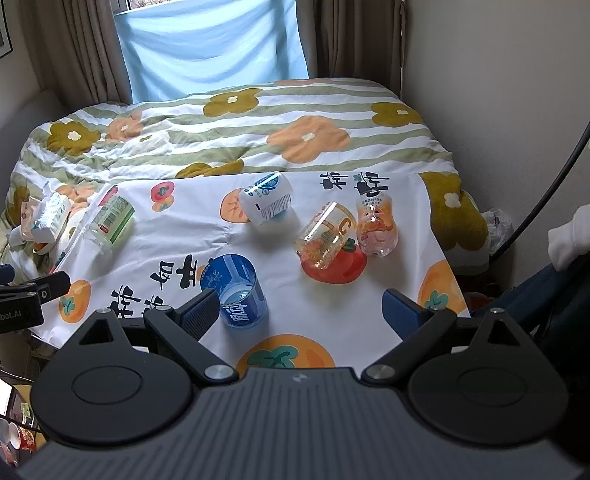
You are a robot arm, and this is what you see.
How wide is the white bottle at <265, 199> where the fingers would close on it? 8.4cm
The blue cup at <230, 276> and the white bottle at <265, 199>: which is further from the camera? the white bottle
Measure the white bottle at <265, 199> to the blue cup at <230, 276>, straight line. 13.6cm
